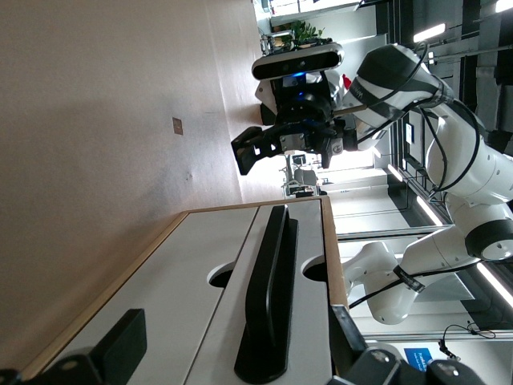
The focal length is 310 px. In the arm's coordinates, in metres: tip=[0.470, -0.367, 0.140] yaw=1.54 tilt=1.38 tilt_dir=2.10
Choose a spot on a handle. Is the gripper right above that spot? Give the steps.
Handle: at (269, 305)
Where the gripper would land: (12, 322)
Gap right in the picture ≈ 0.016 m
Gap up in the picture ≈ 0.004 m
Picture right, in the arm's axes = (cos(yaw), sin(yaw)) = (cos(1.54), sin(1.54)) = (0.031, 1.000)
Picture up, in the arm's axes = (-sin(yaw), cos(yaw)) = (-1.000, 0.031)
Move = gap right * picture right + gap up * picture up = 0.016 * (0.031, 1.000) + 0.004 * (-1.000, 0.031) = (-0.004, 0.016) m
Target = tip + move = (0.470, -0.367) + (-0.004, 0.016) = (0.466, -0.351) m
Length of the move = sqrt((-0.004)^2 + 0.016^2) = 0.016 m
Lined up (within 0.02 m)? 0.016 < 0.02, so yes
